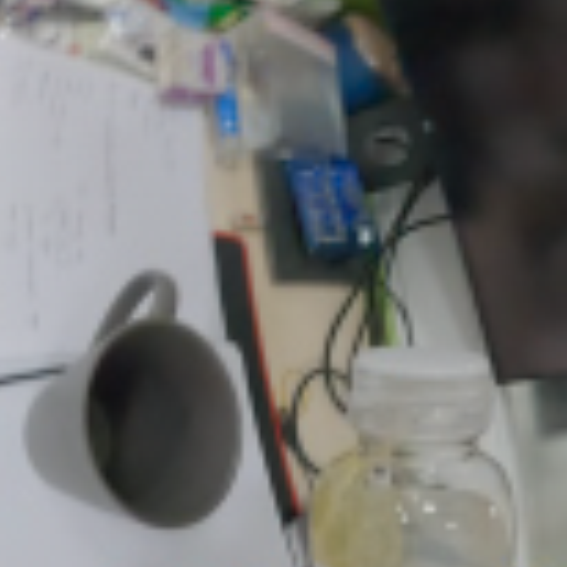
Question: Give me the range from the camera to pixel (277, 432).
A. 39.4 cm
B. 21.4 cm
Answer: A

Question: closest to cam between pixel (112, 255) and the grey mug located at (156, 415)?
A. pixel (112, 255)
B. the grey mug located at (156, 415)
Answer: B

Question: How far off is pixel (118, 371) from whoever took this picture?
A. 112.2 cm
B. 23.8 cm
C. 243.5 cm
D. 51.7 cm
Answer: B

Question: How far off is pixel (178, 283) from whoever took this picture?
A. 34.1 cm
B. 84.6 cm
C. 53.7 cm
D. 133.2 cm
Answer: A

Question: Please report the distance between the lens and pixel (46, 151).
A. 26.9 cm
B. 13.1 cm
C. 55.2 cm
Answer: A

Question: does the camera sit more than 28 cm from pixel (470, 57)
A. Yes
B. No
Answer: A

